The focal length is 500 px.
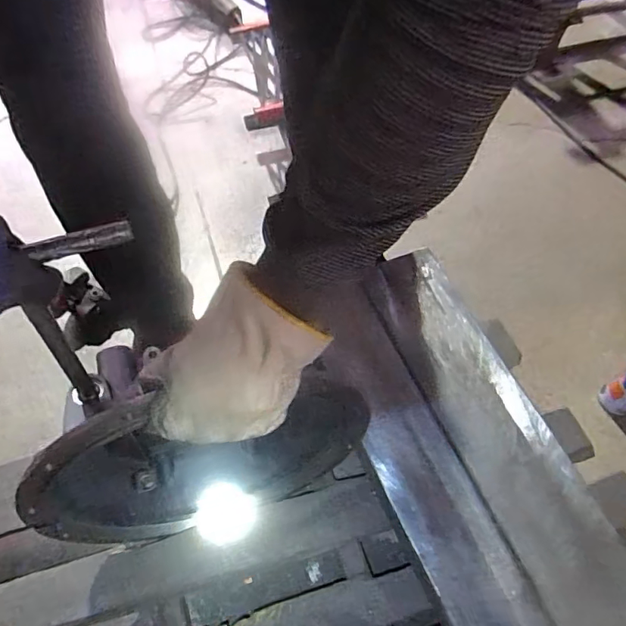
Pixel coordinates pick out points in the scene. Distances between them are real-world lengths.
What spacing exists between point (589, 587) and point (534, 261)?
2.156 ft

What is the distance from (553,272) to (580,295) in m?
0.070

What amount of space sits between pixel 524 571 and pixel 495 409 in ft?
0.718

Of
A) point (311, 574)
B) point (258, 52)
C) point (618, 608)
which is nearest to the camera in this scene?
point (618, 608)

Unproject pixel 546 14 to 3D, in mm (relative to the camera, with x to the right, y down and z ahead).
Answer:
(102, -130, 243)

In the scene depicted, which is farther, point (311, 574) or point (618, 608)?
point (311, 574)

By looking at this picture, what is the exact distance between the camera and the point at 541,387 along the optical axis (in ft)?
3.045

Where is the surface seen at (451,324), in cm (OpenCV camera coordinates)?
(21.7, 2.3, 80.8)

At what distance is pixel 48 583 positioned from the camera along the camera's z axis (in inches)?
24.66

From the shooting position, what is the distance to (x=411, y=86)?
0.287m

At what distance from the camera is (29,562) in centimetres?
70.2

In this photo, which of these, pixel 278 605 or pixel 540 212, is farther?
pixel 540 212

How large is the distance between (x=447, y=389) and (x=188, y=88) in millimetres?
990

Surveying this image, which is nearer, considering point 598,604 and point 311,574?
point 598,604

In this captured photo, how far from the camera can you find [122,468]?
0.641m

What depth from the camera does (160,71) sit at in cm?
137.2

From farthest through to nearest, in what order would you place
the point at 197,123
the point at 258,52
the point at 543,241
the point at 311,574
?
the point at 197,123, the point at 543,241, the point at 258,52, the point at 311,574

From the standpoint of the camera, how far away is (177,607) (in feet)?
2.128

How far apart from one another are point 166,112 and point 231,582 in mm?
1086

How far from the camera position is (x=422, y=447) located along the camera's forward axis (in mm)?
703

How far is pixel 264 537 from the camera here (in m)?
0.668

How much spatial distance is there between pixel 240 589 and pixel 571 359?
72.8 centimetres

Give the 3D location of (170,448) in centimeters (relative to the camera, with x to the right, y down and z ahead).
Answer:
(-20.4, 19.6, 69.1)
